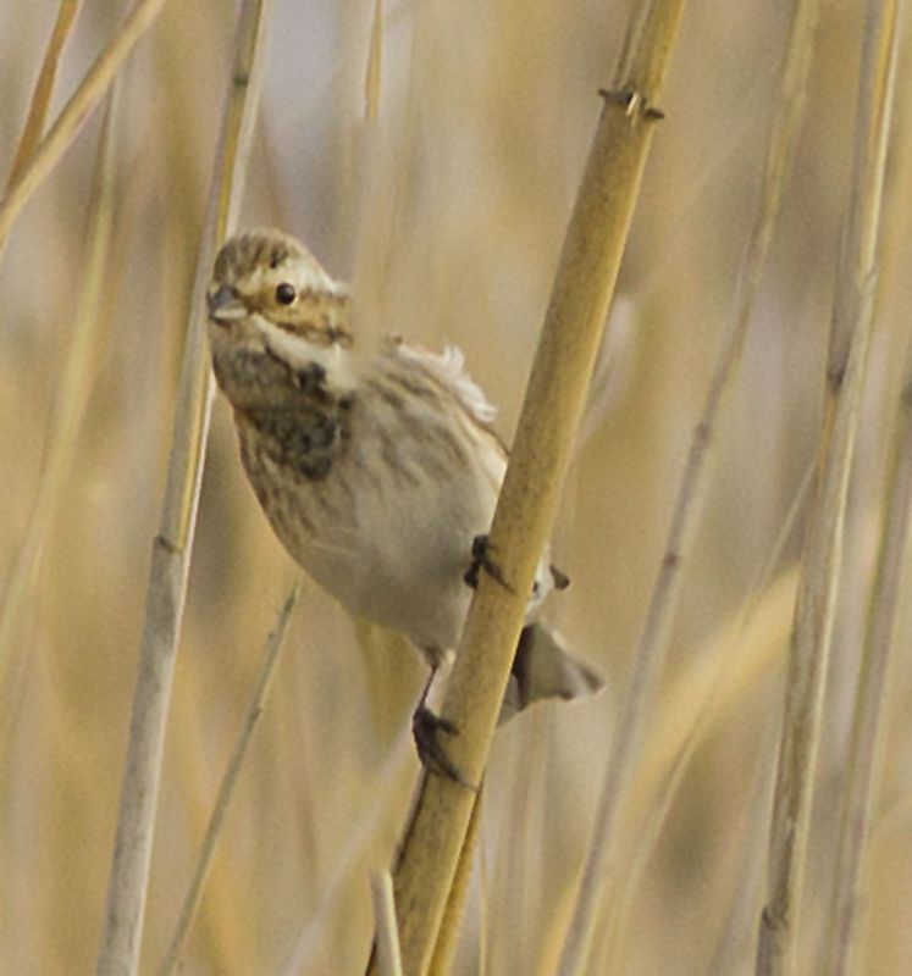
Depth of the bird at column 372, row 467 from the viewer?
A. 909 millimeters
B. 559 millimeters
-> B
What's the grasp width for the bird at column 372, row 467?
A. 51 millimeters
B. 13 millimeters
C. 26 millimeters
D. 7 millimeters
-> A
